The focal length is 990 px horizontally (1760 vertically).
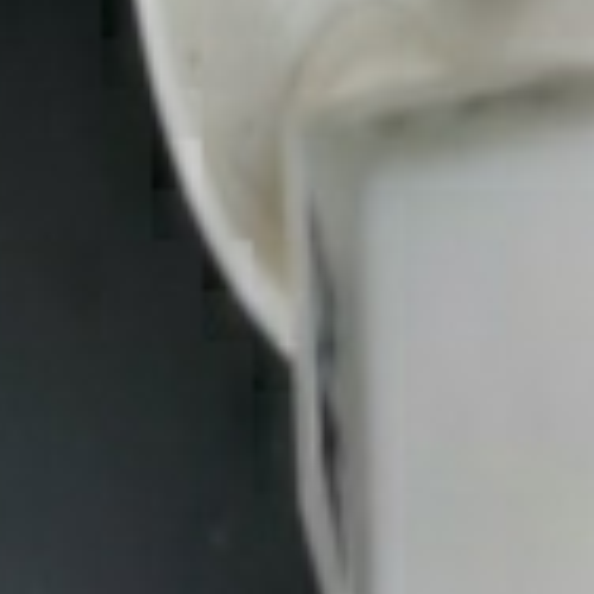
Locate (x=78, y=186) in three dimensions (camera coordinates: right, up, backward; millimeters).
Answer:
(-40, 11, -182)

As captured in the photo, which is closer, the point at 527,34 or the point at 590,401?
the point at 590,401

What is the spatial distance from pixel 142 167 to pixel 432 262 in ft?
0.367

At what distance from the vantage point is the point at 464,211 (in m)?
0.077

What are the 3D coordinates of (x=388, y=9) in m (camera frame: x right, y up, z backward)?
(0.016, 0.028, -0.168)

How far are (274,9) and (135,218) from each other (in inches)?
1.44

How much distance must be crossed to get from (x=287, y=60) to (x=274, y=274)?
2.3cm

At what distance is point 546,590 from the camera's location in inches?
3.33

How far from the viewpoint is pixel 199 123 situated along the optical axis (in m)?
0.159

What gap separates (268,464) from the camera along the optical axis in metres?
0.196

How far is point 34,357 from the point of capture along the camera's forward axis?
18.8cm

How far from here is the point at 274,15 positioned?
0.547 feet

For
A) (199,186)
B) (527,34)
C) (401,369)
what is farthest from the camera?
(527,34)

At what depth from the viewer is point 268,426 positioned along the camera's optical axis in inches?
7.63

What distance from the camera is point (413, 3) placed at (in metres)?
0.169

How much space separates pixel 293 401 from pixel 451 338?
0.377ft

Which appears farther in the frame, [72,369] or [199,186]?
[72,369]

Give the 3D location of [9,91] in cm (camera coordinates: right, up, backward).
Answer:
(-5.1, 2.1, -17.8)

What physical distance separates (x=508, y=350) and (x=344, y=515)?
0.025 m

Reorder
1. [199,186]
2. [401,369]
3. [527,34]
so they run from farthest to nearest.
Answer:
[527,34], [199,186], [401,369]

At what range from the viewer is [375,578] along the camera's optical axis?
84 mm

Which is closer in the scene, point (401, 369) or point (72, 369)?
point (401, 369)
